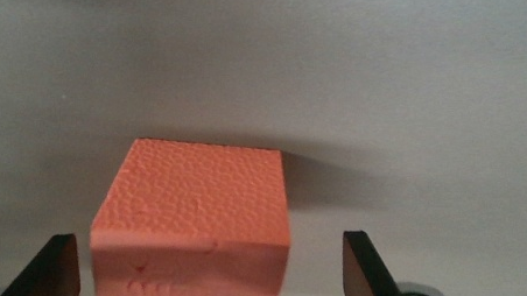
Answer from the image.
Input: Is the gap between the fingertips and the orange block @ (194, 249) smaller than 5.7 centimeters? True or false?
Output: true
